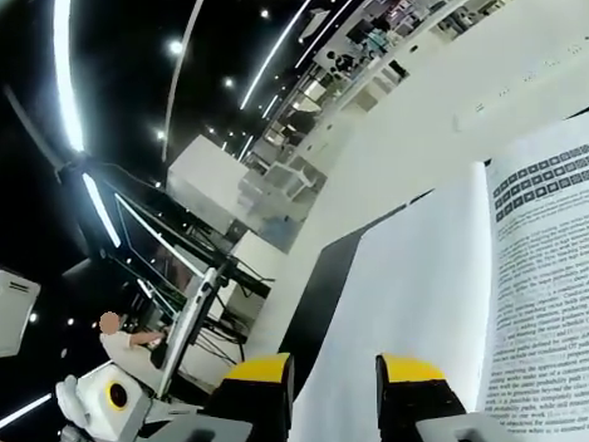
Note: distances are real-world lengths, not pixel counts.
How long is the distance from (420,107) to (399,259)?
0.376 metres

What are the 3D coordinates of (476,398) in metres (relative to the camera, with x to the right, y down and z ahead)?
(0.085, 0.084, 0.083)

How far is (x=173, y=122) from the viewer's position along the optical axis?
152.57 inches

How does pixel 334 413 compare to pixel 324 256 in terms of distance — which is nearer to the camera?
pixel 334 413

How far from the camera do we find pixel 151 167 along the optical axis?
4.065m

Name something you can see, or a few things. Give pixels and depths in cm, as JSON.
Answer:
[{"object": "blank page", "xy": [420, 288], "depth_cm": 17.9}]

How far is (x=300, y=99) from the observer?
4853 millimetres

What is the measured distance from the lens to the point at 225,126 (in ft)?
16.101

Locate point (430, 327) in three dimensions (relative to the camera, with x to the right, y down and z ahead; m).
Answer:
(0.086, 0.068, 0.144)

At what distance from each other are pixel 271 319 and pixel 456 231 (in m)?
0.354

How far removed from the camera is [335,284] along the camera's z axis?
316 mm

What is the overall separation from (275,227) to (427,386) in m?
3.960

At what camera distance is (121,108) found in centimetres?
260.3

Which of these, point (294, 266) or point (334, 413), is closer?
point (334, 413)

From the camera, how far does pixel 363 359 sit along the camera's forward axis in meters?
0.184

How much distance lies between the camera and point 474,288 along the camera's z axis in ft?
0.425

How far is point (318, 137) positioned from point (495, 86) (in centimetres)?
249.5

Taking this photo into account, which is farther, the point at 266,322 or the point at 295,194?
the point at 295,194
